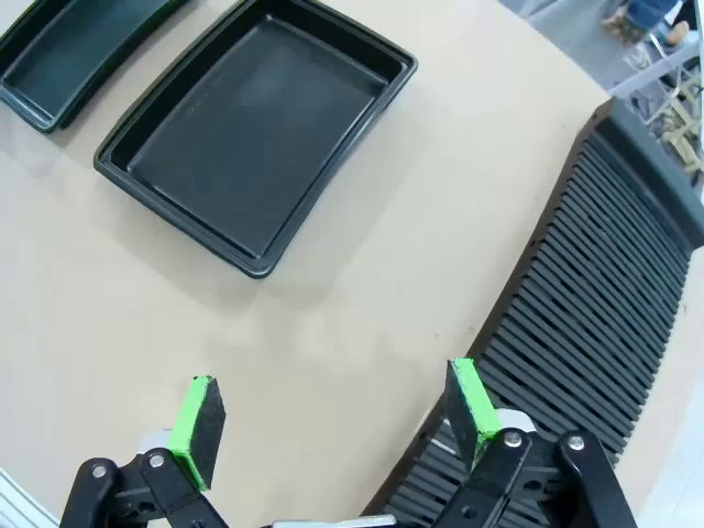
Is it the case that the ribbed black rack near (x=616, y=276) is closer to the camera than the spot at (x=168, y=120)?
no

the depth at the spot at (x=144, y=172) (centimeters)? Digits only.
23.4

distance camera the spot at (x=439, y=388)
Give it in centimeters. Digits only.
25.8

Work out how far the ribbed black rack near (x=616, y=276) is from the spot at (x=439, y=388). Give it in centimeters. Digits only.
17.7

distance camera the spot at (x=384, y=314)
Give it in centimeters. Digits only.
25.6

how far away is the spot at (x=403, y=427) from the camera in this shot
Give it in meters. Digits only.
0.249

